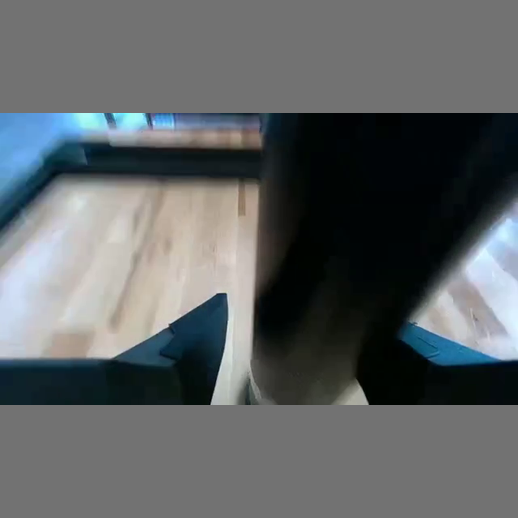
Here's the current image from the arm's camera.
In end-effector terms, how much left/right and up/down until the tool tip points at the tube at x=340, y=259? Right 0.8 centimetres; up 3.6 centimetres.
